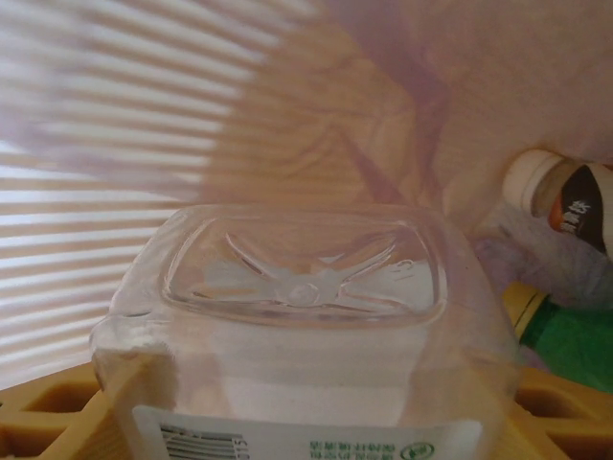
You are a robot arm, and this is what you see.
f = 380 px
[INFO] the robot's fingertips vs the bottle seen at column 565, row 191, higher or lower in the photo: lower
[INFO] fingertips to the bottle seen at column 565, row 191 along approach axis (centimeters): 9.6
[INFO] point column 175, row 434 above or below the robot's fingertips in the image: below
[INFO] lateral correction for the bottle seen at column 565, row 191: right
